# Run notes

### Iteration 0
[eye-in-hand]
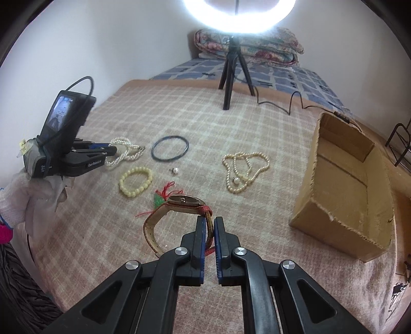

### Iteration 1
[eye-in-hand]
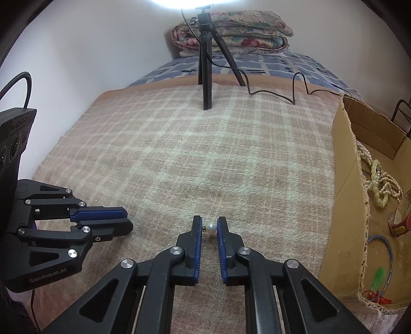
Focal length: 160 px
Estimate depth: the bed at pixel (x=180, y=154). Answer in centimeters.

19.6 cm

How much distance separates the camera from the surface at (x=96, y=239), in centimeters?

9.8 cm

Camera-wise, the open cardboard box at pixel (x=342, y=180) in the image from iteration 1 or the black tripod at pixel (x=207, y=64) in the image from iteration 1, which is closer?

The open cardboard box

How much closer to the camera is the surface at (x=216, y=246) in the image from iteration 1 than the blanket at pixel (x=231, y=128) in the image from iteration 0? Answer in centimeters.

18.8 cm

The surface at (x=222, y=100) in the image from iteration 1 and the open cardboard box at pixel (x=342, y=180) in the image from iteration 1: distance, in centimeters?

24.5 cm

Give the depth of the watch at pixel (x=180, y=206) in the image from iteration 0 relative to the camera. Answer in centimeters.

11.9 cm

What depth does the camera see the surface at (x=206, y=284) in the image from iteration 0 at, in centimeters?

14.8 cm

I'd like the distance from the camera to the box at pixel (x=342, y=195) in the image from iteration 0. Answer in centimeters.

19.5 cm

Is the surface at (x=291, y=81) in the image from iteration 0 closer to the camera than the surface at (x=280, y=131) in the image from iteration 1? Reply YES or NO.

NO

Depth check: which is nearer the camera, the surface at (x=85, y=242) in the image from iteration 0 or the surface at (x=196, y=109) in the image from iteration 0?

The surface at (x=85, y=242) in the image from iteration 0

